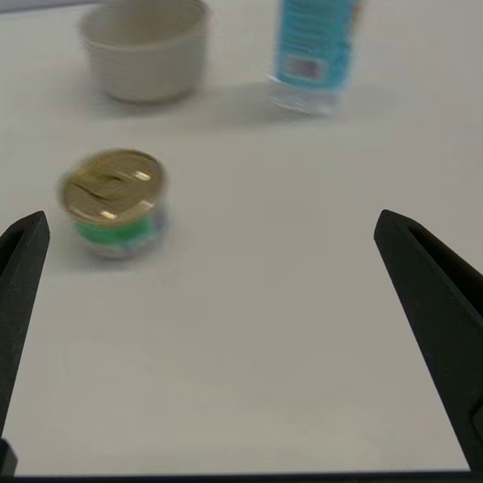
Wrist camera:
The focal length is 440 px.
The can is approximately 0.065 meters in width.
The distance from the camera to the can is 0.270 meters.
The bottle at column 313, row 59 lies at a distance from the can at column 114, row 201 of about 0.190 meters.
